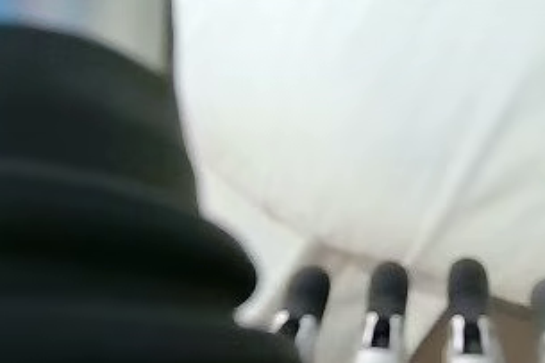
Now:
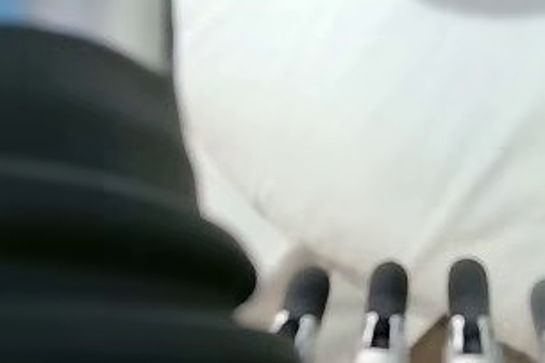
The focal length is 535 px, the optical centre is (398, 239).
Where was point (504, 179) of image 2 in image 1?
[503, 148]
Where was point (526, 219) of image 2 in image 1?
[528, 182]
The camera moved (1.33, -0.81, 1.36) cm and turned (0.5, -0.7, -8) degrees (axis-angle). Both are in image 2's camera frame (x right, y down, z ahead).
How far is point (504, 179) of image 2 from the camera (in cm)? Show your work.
In image 1: (503, 148)
Lens distortion: small
Without the rotation = (503, 148) rotated by (-0.5, 0.7, 8) degrees = (521, 169)
Disparity in x = 521 - 504 = 17 px
Pixels from centre = 521 - 398 = 123 px
Depth = (focal length · move right - pixels from centre · move ahead) / disparity = (535 · 1.33 - 123 · 1.36) / 17 = (711.55 - 167.28) / 17 = 544.27 / 17 = 32.0 cm
